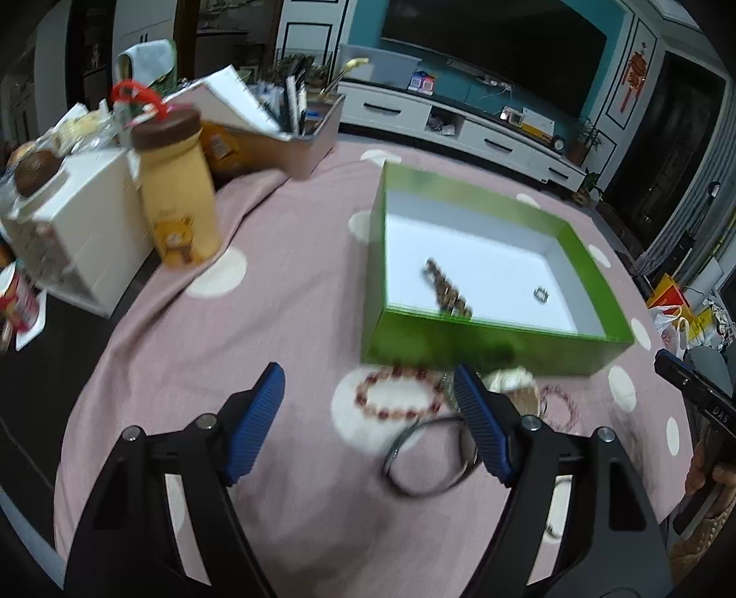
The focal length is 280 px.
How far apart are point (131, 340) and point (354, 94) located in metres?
1.766

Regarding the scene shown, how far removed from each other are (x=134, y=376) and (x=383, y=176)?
0.289 meters

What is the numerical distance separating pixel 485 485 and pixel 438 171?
0.482m

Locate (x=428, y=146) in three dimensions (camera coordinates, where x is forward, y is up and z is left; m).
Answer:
(1.716, 0.985, -0.409)

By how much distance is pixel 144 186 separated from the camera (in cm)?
16.2

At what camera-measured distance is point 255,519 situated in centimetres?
12.0

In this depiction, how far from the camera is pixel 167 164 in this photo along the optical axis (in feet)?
0.513

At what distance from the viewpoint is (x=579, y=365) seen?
217mm

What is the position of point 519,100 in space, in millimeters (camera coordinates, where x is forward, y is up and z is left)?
(1562, 1453, -1154)

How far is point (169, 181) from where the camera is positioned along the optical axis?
0.167 m

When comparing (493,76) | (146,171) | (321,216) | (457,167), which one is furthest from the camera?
(493,76)

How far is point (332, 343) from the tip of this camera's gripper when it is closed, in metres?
0.090

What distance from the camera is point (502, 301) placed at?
0.285m

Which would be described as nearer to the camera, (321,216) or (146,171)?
(146,171)

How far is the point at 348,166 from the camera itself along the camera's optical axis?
0.415 meters

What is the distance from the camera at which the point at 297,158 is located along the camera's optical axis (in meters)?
0.335

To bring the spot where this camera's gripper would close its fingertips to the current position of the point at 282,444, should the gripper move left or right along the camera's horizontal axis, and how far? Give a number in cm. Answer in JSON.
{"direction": "left", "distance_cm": 5.5}

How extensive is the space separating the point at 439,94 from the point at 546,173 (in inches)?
39.74

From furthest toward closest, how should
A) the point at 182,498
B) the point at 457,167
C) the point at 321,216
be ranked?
the point at 457,167 > the point at 321,216 > the point at 182,498

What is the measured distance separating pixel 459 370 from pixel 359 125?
1837mm

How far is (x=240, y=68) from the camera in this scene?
2.424m

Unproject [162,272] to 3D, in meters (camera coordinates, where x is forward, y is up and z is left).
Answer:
(0.217, 0.018, 0.196)

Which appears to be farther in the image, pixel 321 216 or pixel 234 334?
pixel 321 216

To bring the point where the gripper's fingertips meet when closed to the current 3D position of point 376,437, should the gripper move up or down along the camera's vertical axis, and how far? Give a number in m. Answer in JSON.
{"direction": "down", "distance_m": 0.065}

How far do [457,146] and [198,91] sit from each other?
1845mm

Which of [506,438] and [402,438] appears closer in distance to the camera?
[506,438]

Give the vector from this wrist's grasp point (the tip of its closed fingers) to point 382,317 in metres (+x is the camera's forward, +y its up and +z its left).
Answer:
(0.029, 0.020, -0.008)
